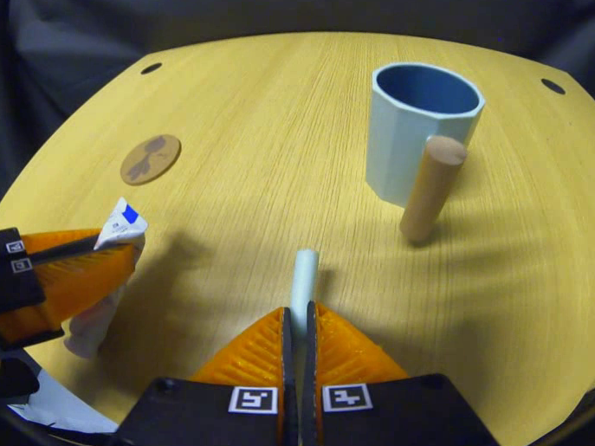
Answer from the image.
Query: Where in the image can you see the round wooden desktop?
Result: [280, 137]
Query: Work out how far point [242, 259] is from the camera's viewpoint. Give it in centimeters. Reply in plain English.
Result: Close to 21.2 cm.
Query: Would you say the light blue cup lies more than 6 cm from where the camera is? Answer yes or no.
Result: yes
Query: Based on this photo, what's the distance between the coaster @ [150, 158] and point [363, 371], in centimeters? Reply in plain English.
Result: The distance is about 31.9 cm.
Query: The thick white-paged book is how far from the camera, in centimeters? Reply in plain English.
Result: I can't tell, because I don't see any thick white-paged book.
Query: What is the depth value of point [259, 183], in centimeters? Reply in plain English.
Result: Close to 25.0 cm.
